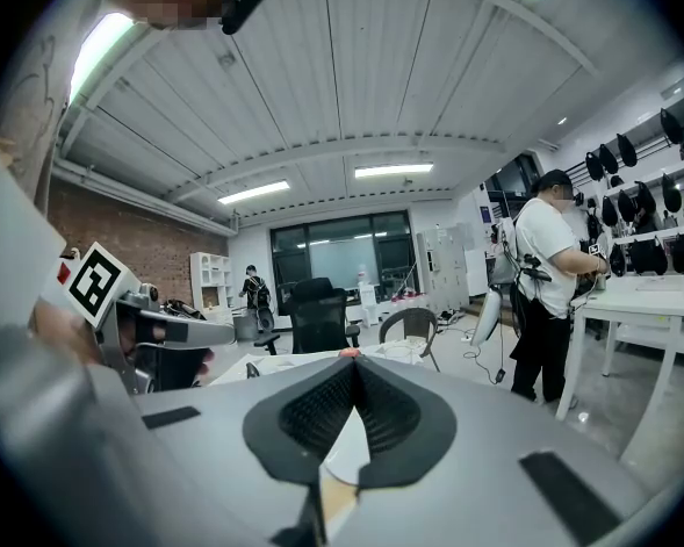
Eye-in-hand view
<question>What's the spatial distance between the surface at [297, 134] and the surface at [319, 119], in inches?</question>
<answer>14.1</answer>
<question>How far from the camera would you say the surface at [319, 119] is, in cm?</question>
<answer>163.6</answer>
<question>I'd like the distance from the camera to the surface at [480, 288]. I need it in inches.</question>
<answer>124.5</answer>
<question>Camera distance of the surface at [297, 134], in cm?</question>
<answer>183.3</answer>
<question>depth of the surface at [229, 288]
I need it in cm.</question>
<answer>374.9</answer>
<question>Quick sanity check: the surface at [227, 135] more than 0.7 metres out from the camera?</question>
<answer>Yes</answer>
